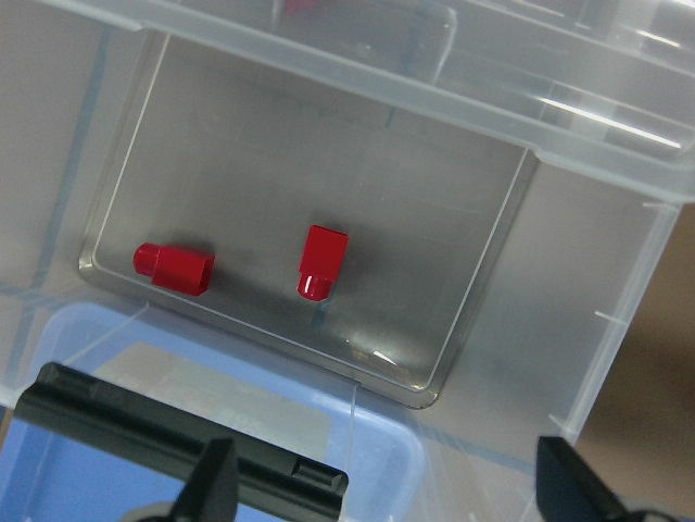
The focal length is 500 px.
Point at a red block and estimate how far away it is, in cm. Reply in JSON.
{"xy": [179, 269], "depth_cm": 38.8}
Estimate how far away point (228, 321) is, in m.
0.428
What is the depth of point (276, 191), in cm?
41.7
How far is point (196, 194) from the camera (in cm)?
41.6
